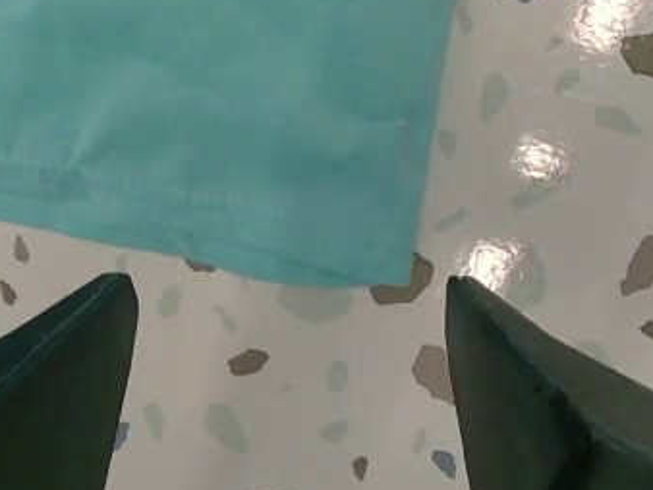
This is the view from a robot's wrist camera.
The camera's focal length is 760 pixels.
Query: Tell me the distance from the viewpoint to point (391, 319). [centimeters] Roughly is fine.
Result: approximately 24 centimeters
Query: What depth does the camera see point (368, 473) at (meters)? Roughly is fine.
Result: approximately 0.26 meters
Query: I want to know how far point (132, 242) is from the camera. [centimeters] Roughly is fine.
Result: approximately 24 centimeters
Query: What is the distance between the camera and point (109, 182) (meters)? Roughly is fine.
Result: approximately 0.24 meters
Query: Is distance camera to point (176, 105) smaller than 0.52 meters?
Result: yes
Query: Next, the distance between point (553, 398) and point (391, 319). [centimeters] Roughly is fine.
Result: approximately 15 centimeters
